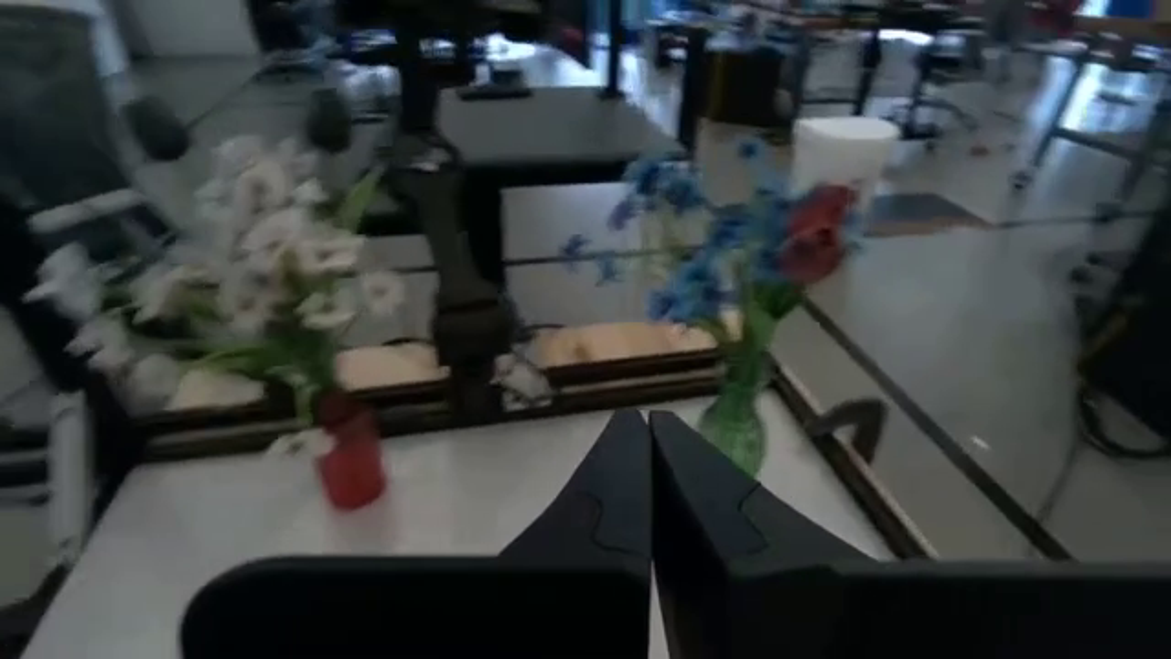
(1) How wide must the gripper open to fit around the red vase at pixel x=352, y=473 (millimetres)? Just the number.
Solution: 45
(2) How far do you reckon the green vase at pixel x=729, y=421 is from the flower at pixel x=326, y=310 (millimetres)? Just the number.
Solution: 365
